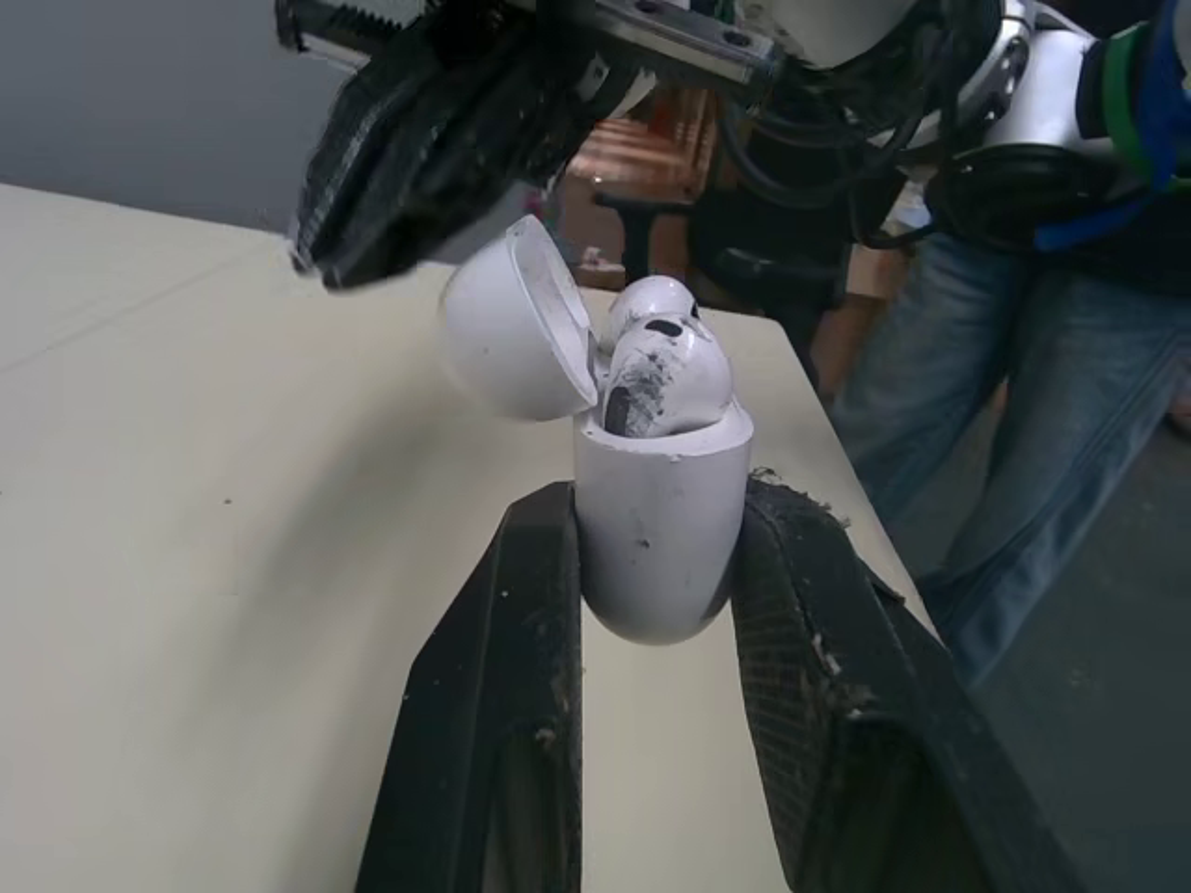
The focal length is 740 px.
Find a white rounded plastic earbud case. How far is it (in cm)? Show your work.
Location: (659, 501)
Endpoints: (504, 234), (723, 602)
Apparent size = √((723 - 504)² + (602 - 234)²) = 428 px
Real size ≈ 4.8 cm
Depth = focal length × real size / apparent size = 740 × 4.8 / 428 = 8.3 cm
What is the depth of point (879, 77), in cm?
23.9
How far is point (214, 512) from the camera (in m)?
0.249
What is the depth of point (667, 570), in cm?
8.0
